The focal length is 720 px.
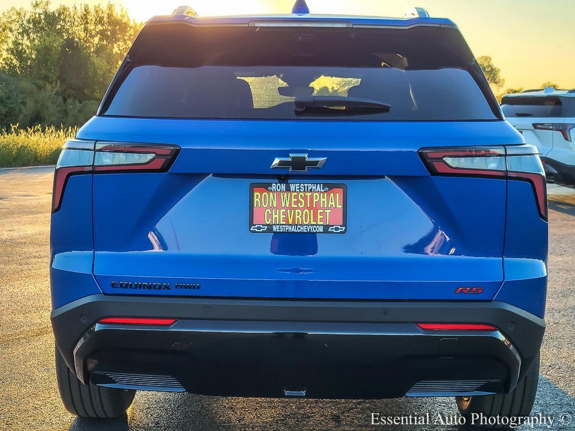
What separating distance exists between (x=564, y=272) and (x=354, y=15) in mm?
5132

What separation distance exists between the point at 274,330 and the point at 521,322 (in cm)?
93

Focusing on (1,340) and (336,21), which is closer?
(336,21)

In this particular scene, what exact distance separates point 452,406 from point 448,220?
61.6 inches

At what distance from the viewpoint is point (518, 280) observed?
2.66 m

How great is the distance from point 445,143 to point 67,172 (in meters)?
1.42

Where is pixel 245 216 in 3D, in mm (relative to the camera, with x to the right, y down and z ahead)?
(-153, 3, 2588)

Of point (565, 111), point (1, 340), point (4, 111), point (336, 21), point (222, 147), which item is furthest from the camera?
point (4, 111)

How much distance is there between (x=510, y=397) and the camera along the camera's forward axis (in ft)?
10.8

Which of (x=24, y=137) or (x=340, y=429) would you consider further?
(x=24, y=137)

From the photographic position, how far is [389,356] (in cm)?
263

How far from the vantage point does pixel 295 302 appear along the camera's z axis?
102 inches

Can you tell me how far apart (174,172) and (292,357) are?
2.63 feet

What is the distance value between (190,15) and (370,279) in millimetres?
1443

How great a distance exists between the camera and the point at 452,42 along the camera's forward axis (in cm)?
303

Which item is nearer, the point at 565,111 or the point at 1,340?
the point at 1,340

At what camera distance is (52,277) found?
281 cm

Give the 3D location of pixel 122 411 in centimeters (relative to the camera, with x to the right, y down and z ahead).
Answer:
(-82, 97, 356)

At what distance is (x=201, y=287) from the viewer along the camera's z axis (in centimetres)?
259

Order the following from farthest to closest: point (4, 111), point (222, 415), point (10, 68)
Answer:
1. point (10, 68)
2. point (4, 111)
3. point (222, 415)

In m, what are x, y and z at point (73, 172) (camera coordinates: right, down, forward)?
(-0.81, -0.16, 2.71)

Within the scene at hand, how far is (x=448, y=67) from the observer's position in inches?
118

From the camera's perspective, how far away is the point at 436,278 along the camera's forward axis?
2.58 m
